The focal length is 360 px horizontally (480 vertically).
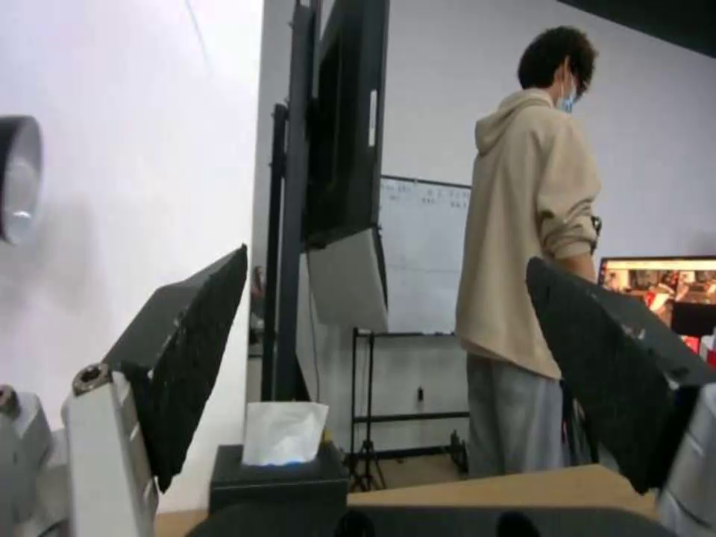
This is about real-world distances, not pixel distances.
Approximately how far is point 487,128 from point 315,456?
1056 mm

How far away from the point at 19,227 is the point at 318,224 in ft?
1.71

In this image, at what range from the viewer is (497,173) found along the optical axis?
118.0cm

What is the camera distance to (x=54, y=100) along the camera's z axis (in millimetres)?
587

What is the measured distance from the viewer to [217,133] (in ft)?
2.16

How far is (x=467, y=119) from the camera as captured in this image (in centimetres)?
324.3

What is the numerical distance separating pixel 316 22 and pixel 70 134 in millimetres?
514

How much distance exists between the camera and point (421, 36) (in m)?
3.17

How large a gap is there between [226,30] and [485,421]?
47.13 inches

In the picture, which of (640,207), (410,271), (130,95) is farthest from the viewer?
(640,207)

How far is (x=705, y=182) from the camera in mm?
3866

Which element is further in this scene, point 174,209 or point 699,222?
point 699,222

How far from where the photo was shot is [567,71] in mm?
1279

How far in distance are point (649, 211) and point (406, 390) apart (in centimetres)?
295.9

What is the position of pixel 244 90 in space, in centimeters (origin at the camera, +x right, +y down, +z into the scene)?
(-21.3, -25.4, 67.3)

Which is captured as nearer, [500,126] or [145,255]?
[145,255]

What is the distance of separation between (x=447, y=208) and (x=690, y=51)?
3307 millimetres

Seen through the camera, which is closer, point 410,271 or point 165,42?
point 165,42

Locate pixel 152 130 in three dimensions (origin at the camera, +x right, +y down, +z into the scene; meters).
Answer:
(-0.360, -0.185, 0.628)

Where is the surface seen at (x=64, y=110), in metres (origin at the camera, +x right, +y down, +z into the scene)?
(-0.487, -0.200, 0.591)

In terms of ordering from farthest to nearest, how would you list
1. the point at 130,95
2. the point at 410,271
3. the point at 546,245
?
the point at 410,271
the point at 546,245
the point at 130,95

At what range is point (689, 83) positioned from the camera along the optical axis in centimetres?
387.5

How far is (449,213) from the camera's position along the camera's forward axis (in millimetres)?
3020
